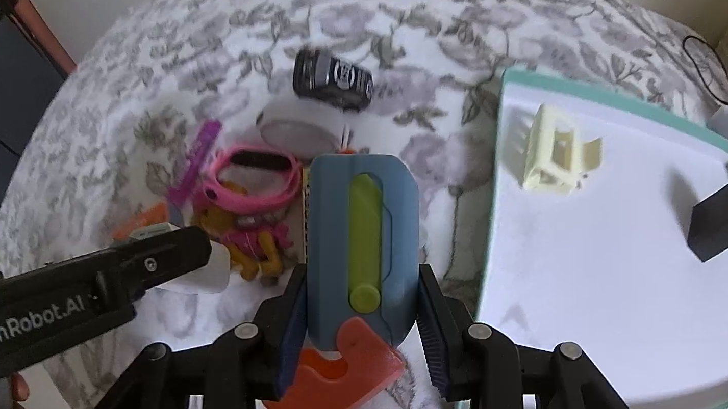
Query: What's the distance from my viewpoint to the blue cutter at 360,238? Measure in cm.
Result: 10.5 centimetres
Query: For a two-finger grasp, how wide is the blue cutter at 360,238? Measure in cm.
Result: 3.8 centimetres
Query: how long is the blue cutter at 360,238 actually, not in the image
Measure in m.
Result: 0.056 metres
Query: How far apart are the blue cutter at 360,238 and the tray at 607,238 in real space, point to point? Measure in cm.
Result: 17.2 centimetres
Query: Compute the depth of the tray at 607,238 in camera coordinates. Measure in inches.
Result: 6.2 inches
